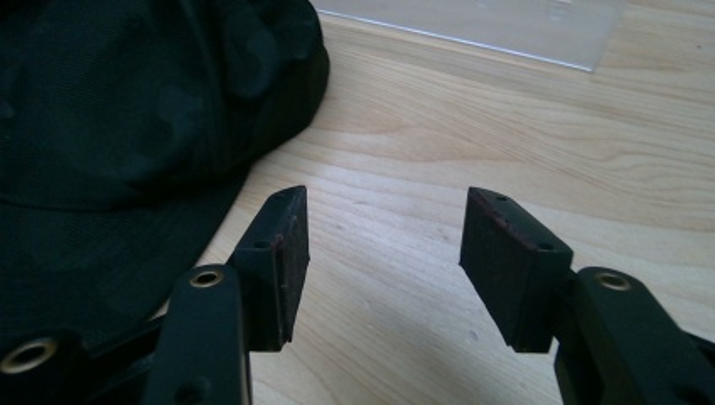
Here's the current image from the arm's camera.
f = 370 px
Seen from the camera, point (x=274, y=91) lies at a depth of 0.173 m.
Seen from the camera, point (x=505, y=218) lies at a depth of 0.087 m.
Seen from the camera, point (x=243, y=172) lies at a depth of 0.193 m.
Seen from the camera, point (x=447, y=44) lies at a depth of 0.235 m.
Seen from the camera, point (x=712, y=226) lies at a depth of 0.152 m.
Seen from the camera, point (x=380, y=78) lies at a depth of 0.225 m.
